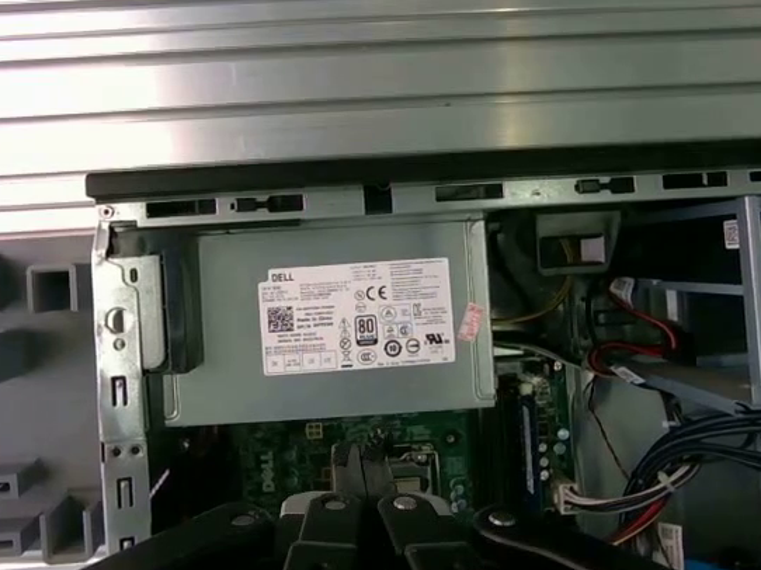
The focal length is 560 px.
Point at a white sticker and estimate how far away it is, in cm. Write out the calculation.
Location: (372, 313)
Opposite edges: (260, 323), (451, 310)
Apparent span = √((451 − 260)² + (323 − 310)²) = 191 px
True span ≈ 7.7 cm
Depth = focal length × true span / apparent span = 560 × 7.7 / 191 = 22.6 cm
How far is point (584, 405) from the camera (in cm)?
36.8
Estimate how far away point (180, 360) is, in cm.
21.3
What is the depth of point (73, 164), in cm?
38.0
